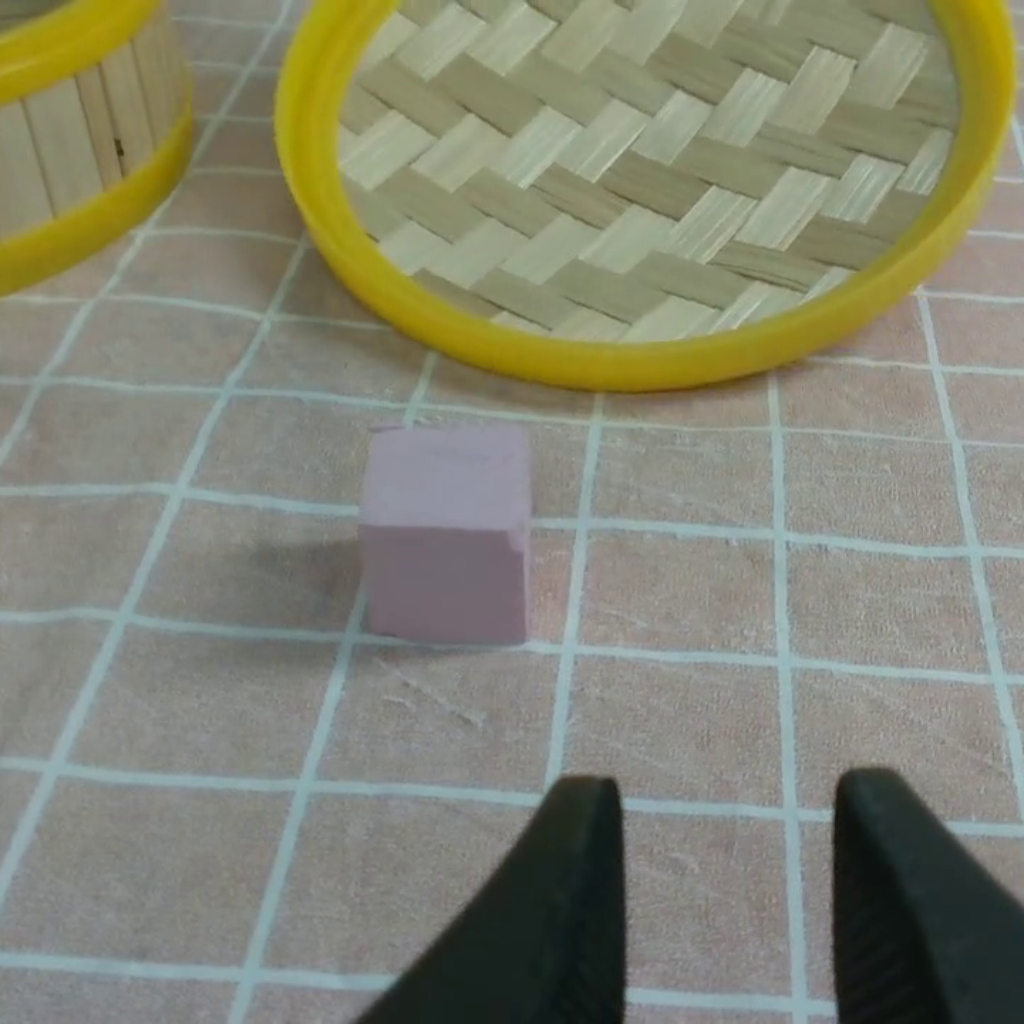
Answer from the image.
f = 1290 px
To crop this photo so the shallow woven lid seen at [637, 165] stays in but the pink cube seen at [448, 481] is cut off, which side should I trim from, right or left?
Answer:
left
If a zoomed-in crop is centered on the shallow woven lid and I want it on the pink cube seen at [448, 481] instead, which way do I slide the crop, right or left?
Answer:
left
Making a collage where they overlap and the real depth order is kept, which of the pink cube seen at [448, 481] or the shallow woven lid goes in front?
Answer:
the pink cube
